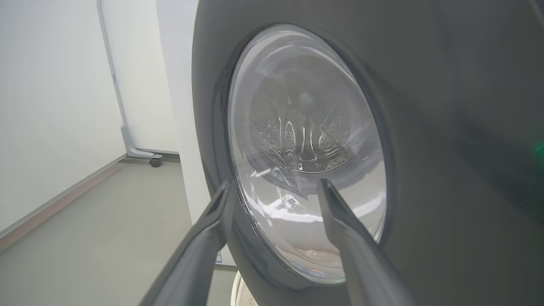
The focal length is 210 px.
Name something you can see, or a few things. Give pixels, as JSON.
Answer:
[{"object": "wheeled white panel", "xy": [140, 127]}]

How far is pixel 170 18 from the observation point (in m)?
0.309
